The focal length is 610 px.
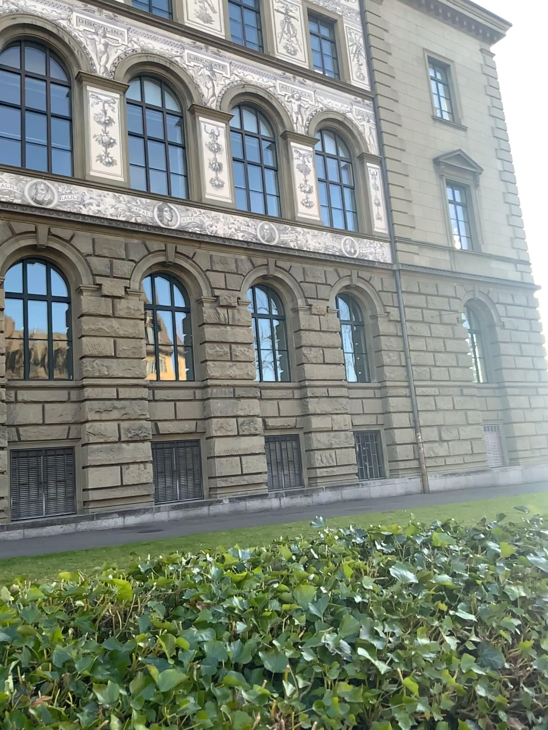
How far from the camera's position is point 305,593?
1.36 metres

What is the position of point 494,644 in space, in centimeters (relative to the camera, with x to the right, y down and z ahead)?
(52, 67, 142)

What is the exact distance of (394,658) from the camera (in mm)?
1214

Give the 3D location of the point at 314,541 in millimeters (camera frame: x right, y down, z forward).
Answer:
(116, 518, 1705)

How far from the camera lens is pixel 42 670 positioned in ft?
3.32

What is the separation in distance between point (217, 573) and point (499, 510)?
52.2 inches

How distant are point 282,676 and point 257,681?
0.05m

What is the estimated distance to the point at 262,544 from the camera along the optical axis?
163 centimetres

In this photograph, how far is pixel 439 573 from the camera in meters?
1.62

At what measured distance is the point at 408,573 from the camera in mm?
1554

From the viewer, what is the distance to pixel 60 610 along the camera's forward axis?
1.22 meters

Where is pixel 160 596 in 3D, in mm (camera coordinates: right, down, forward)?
(-248, 525, 1337)

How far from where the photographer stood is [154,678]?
101 centimetres

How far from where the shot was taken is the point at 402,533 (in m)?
1.84
